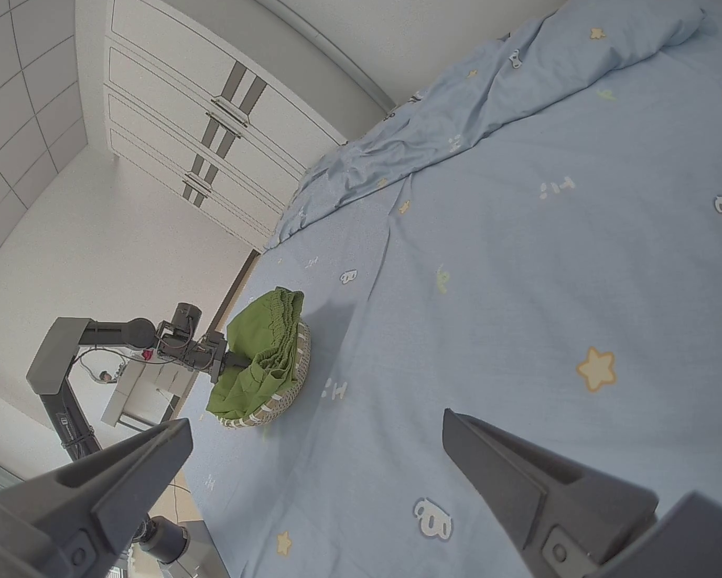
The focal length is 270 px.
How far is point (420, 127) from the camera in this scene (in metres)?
0.605

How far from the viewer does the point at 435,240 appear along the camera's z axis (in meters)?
0.446

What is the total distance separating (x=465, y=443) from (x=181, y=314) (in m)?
0.562

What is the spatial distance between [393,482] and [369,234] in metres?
0.485

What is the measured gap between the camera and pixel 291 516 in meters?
0.307

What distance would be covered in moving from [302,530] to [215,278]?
3.411 meters

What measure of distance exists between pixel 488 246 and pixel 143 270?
11.626 feet

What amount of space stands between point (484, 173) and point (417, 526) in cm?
50.8

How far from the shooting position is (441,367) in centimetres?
31.2

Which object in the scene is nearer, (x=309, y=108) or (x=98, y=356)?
(x=309, y=108)

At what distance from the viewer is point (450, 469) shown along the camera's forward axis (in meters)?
0.235

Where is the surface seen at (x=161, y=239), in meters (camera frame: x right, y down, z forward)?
(-2.422, -0.624, 2.749)

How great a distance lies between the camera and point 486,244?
1.197 ft

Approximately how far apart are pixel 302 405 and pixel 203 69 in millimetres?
1527

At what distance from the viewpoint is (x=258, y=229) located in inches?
83.93

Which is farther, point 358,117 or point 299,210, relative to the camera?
point 358,117

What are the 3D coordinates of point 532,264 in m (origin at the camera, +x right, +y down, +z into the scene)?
(0.203, -0.028, 0.300)

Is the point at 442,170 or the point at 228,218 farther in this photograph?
the point at 228,218

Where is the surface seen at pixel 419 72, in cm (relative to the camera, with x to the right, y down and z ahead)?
(36.9, -117.7, 126.5)

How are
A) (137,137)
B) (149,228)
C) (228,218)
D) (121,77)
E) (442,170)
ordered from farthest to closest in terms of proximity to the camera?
1. (149,228)
2. (228,218)
3. (137,137)
4. (121,77)
5. (442,170)

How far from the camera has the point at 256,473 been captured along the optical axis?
0.408 m

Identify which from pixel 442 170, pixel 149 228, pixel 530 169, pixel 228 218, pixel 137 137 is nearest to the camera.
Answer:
pixel 530 169

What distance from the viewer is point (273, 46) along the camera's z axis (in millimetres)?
1007
